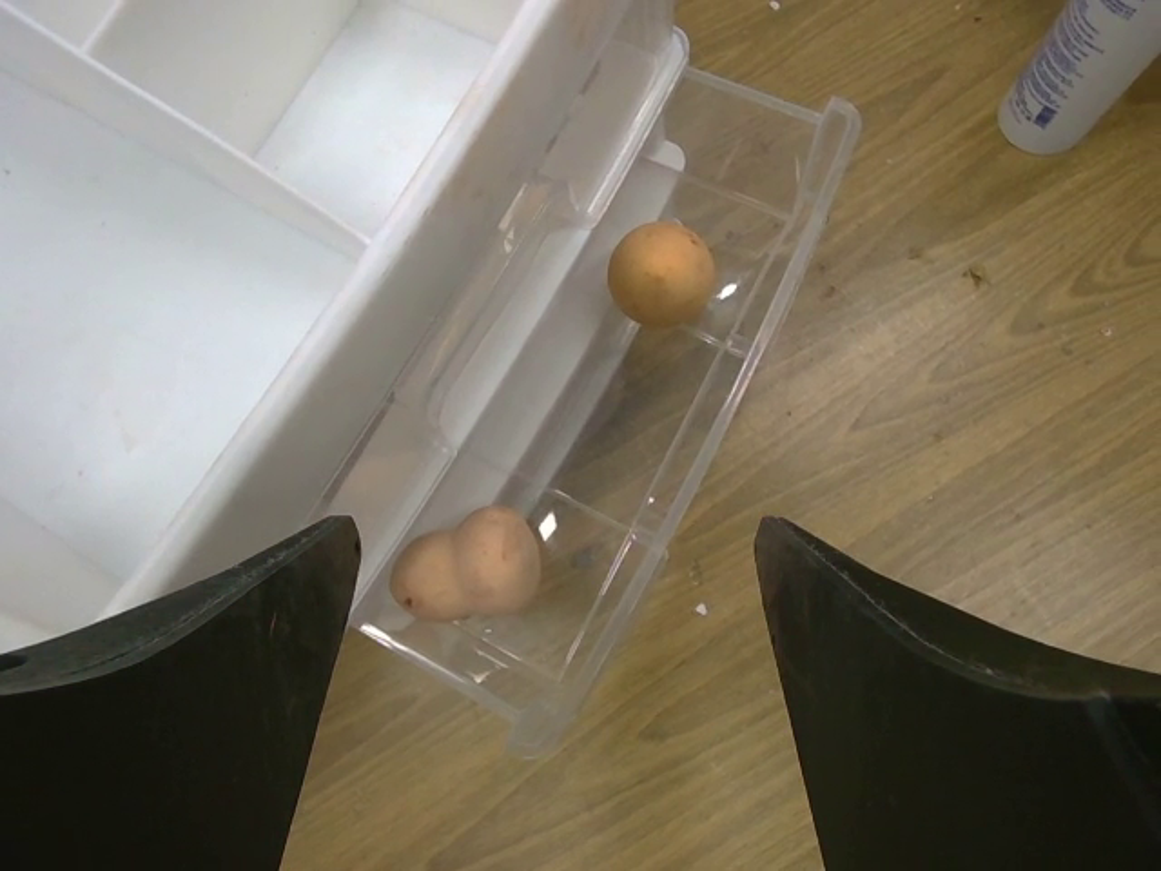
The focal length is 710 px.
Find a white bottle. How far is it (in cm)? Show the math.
Position in the image: (1102, 44)
Endpoints: (1042, 43), (1120, 94)
Size in the image = √((1120 − 1042)² + (94 − 43)²) = 93 px
Physical size ≈ 4.1 cm
Distance = focal length × physical size / size in the image = 710 × 4.1 / 93 = 31.3 cm
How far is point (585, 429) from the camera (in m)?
0.357
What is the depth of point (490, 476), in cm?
28.0
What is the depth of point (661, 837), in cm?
31.7
